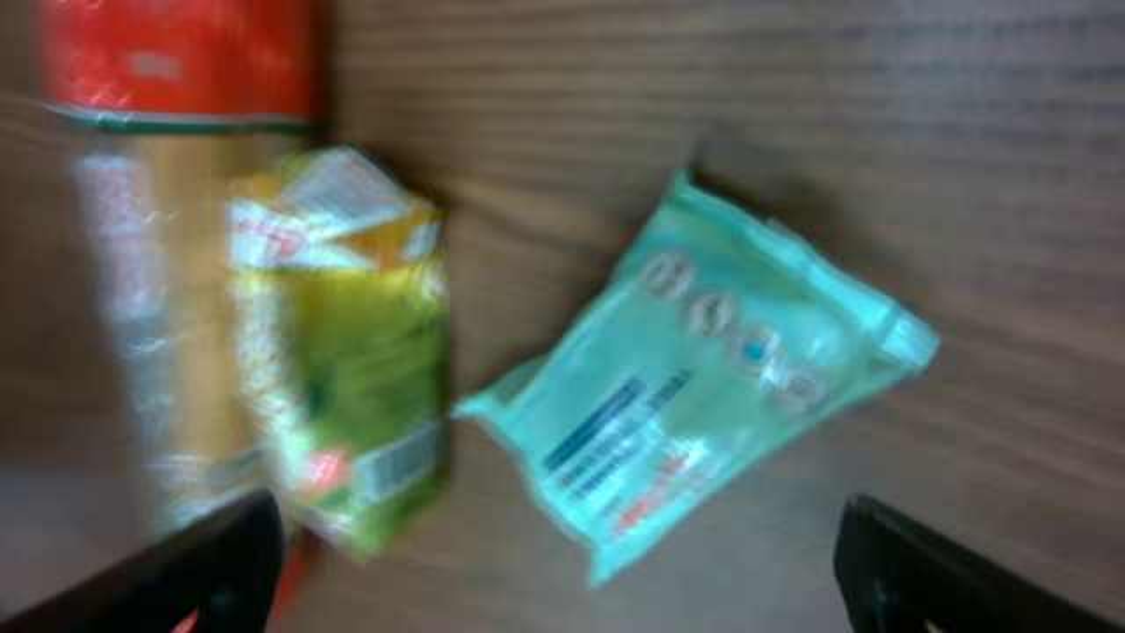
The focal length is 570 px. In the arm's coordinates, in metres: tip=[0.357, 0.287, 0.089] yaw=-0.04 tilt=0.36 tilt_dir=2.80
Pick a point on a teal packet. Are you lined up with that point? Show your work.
Teal packet: at (705, 380)
Spot straight below the gripper: (641, 368)
Gap right in the picture ≈ 0.017 m
Gap up in the picture ≈ -0.001 m
Picture right, in the arm's axes = (cos(yaw), sin(yaw)) = (cos(-0.04), sin(-0.04)) = (0.999, -0.040)
Picture up, in the arm's axes = (-sin(yaw), cos(yaw)) = (0.040, 0.999)
Move = gap right * picture right + gap up * picture up = 0.017 * (0.999, -0.040) + (-0.001) * (0.040, 0.999) = (0.017, -0.002) m
Goal = tip + move = (0.357, 0.287) + (0.017, -0.002) = (0.374, 0.285) m
Length of the move = sqrt(0.017^2 + (-0.002)^2) = 0.017 m
Lined up (within 0.02 m)? 0.017 < 0.02, so yes
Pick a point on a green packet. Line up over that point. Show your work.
Green packet: at (343, 368)
Spot straight below the gripper: (641, 368)
Gap right in the picture ≈ -0.097 m
Gap up in the picture ≈ -0.013 m
Picture right, in the arm's axes = (cos(yaw), sin(yaw)) = (cos(-0.04), sin(-0.04)) = (0.999, -0.040)
Picture up, in the arm's axes = (-sin(yaw), cos(yaw)) = (0.040, 0.999)
Move = gap right * picture right + gap up * picture up = -0.097 * (0.999, -0.040) + (-0.013) * (0.040, 0.999) = (-0.097, -0.009) m
Goal = tip + move = (0.357, 0.287) + (-0.097, -0.009) = (0.260, 0.278) m
Length of the move = sqrt((-0.097)^2 + (-0.009)^2) = 0.097 m
Lined up before the move (within 0.02 m)? 0.097 >= 0.02, so no
